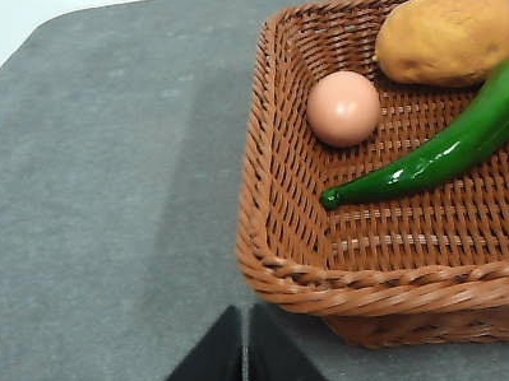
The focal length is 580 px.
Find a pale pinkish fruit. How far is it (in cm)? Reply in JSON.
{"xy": [345, 108], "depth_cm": 33.0}
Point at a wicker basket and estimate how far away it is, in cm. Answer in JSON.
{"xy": [427, 287], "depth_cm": 19.4}
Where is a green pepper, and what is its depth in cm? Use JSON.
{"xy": [440, 147], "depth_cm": 30.2}
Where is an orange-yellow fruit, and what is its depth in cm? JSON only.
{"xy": [452, 32], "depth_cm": 35.3}
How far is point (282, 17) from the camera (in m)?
0.415
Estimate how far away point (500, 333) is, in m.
0.231
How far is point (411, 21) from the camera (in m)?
0.361
